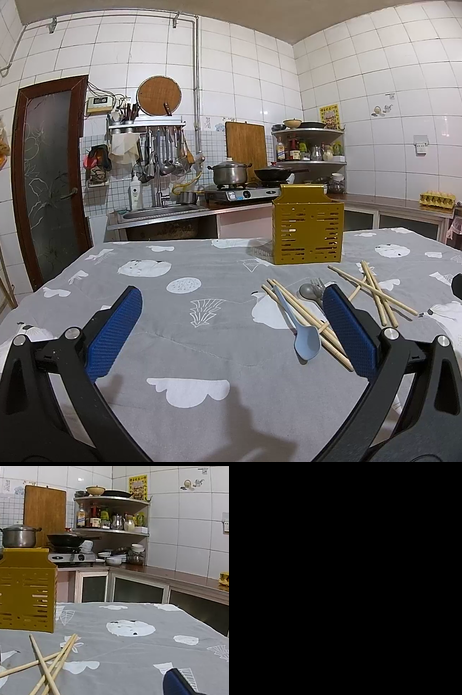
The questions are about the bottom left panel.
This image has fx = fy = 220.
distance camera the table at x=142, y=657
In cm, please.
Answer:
35.9 centimeters
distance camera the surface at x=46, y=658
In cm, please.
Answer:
31.3 centimeters
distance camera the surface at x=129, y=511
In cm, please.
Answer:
221.3 centimeters
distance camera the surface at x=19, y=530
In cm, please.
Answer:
137.8 centimeters
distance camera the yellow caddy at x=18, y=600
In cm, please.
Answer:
40.5 centimeters
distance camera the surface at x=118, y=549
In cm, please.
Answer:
234.1 centimeters
